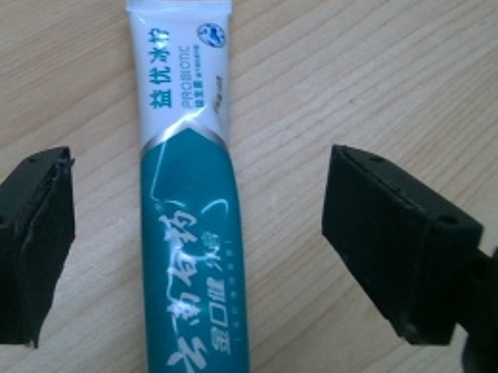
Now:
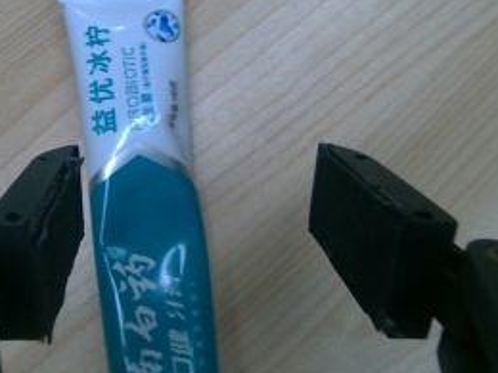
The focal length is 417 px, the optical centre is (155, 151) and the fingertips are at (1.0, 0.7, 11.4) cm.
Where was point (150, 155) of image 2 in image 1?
[198, 129]
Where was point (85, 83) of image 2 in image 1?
[146, 68]
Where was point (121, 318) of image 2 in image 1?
[165, 263]
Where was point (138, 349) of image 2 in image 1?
[179, 291]
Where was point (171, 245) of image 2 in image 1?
[211, 206]
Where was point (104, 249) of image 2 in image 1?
[154, 202]
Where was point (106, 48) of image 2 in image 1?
[165, 45]
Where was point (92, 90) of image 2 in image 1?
[152, 74]
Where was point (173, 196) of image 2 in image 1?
[214, 165]
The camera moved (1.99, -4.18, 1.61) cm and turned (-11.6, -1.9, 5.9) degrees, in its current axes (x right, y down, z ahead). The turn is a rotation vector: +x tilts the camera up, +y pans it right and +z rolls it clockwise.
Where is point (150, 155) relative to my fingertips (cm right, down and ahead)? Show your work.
Same point in image 1: (198, 129)
Lens distortion: small
With the camera's turn undone = (198, 129) rotated by (11.6, 1.9, -5.9) degrees = (207, 37)
Shift in y = 37 - 155 = -118 px
Pixels from centre = 37 - 151 = -114 px
Depth = (focal length · move down - pixels from centre · move ahead) / shift = (417 · (-4.18) - (-114) · 1.61) / (-118) = (-1743.06 - (-183.54)) / (-118) = -1559.52 / (-118) = 13.2 cm
Right of the camera = (x - centre x) · depth / focal length = (150 - 155) · 13.2 / 417 = -0.2 cm
Down from the camera = (y - centre y) · depth / focal length = (155 - 151) · 13.2 / 417 = 0.1 cm
Offset = (right, down, depth) - fingertips = (-0.2, 0.1, 13.2) - (1.0, 0.7, 11.4) = (-1.2, -0.6, 1.8) cm
Between the fingers? no
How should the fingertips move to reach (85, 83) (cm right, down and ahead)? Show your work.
Same point in image 1: (146, 68)
Lens distortion: small
With the camera's turn undone = (146, 68) rotated by (11.6, 1.9, -5.9) degrees = (146, -24)
Shift in y = -24 - 83 = -107 px
Pixels from centre = -24 - 151 = -175 px
Depth = (focal length · move down - pixels from centre · move ahead) / shift = (417 · (-4.18) - (-175) · 1.61) / (-107) = (-1743.06 - (-281.75)) / (-107) = -1461.31 / (-107) = 13.7 cm
Right of the camera = (x - centre x) · depth / focal length = (85 - 155) · 13.7 / 417 = -2.3 cm
Down from the camera = (y - centre y) · depth / focal length = (83 - 151) · 13.7 / 417 = -2.2 cm
Offset = (right, down, depth) - fingertips = (-2.3, -2.2, 13.7) - (1.0, 0.7, 11.4) = (-3.3, -2.9, 2.3) cm
Between the fingers? no
